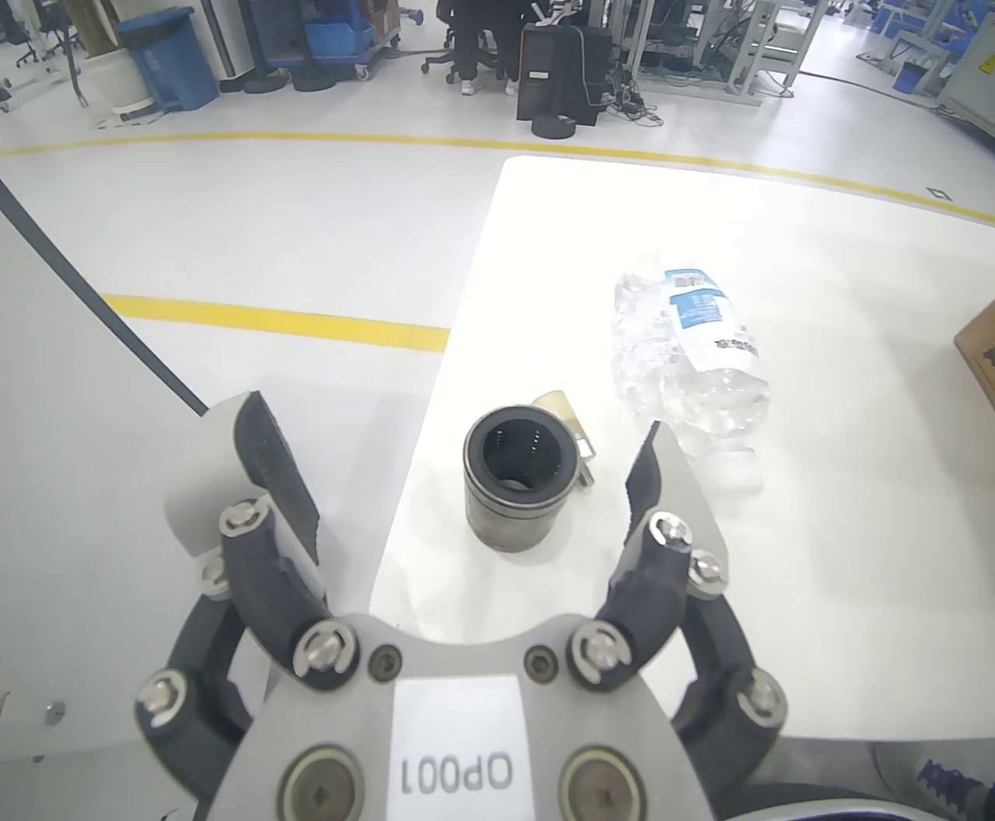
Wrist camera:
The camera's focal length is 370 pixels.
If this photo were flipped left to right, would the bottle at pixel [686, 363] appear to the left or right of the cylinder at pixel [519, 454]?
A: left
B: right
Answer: A
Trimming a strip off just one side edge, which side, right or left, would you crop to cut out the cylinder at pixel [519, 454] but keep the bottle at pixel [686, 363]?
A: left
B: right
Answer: A
